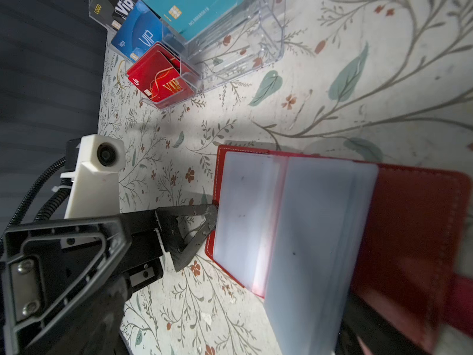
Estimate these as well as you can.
Up or down relative to the camera picture to get the arm pointing at the pale teal credit card? Reply in plain English.
Answer:
Looks like up.
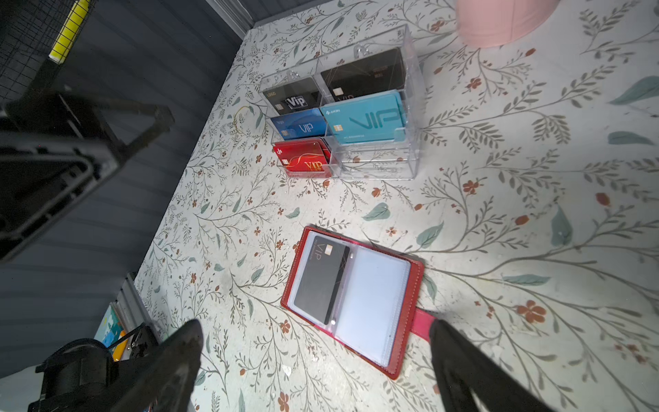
Up or down relative to the camera picture to get the arm pointing at the blue card located at (303, 123)? Reply in plain English.
Answer:
Looks like up.
